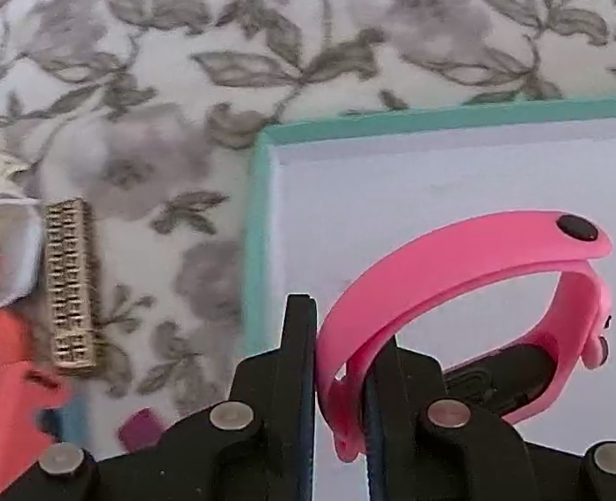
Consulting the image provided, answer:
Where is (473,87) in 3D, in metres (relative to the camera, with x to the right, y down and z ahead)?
(0.079, -0.077, 0.243)

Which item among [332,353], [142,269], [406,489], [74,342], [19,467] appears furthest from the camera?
[142,269]

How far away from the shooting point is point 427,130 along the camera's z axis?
0.220 meters

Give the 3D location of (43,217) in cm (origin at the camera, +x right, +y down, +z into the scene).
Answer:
(-12.9, -1.3, 24.4)

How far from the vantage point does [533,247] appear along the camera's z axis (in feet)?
0.294

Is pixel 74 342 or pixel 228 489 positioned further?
pixel 74 342

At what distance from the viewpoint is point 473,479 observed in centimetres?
6.7

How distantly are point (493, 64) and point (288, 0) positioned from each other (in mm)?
114

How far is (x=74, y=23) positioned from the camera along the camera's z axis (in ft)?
0.954

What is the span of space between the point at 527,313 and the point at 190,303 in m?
0.143

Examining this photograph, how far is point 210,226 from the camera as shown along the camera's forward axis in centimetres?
24.5

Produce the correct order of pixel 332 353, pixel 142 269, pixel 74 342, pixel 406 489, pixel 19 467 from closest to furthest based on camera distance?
pixel 406 489
pixel 332 353
pixel 19 467
pixel 74 342
pixel 142 269

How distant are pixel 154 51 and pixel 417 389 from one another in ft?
0.830

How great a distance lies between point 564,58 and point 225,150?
6.90 inches

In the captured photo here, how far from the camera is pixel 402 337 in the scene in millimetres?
216

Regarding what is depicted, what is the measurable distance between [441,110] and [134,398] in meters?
0.180

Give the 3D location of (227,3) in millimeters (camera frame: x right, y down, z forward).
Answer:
(-46, -134, 275)

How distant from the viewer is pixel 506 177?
0.226 m

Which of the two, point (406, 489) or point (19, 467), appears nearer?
point (406, 489)

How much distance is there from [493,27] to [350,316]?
21.6 centimetres

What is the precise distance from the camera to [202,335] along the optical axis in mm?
232

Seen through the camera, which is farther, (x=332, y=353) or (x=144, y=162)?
(x=144, y=162)

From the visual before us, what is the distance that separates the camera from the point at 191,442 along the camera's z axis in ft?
0.252
